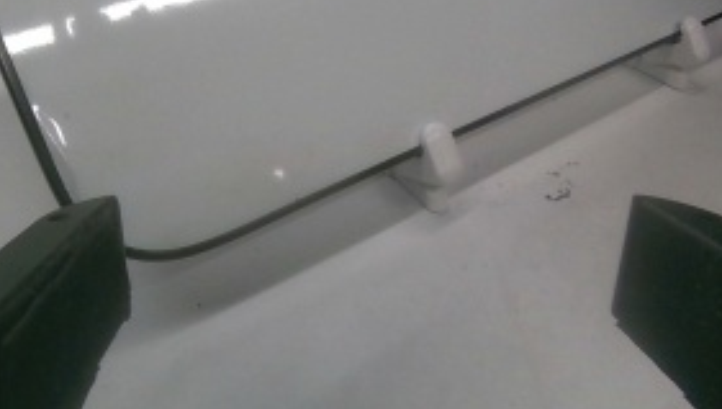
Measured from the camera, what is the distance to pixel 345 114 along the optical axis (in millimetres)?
191

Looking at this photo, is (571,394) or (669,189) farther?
(669,189)

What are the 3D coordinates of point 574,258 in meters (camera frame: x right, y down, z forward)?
(0.078, 0.020, 0.214)

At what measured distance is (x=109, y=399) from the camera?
0.522ft

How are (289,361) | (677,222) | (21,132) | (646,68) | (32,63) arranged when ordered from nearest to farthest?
(677,222)
(32,63)
(289,361)
(21,132)
(646,68)

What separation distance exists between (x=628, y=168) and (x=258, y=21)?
174 mm

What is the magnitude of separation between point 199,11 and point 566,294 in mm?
156

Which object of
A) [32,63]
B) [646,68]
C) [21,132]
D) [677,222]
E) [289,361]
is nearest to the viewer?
[677,222]

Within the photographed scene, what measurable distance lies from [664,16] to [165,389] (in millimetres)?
277

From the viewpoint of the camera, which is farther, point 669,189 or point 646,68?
point 646,68

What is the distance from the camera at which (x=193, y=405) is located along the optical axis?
0.16 m

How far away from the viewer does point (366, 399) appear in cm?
16.8

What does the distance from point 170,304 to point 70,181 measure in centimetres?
5.5

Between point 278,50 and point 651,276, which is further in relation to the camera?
point 278,50

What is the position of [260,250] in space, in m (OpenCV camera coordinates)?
(-0.037, 0.017, 0.202)

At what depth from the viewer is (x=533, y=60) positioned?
23.5 centimetres

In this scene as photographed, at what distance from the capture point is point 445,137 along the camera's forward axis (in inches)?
8.17

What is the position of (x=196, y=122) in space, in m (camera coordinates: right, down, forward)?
(-0.050, -0.025, 0.166)

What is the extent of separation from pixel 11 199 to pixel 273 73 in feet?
0.39

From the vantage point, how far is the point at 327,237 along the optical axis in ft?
0.69

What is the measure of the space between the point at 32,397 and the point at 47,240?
0.067 ft

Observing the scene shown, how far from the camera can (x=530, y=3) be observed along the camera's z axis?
0.23 metres

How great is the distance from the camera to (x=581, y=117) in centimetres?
27.8
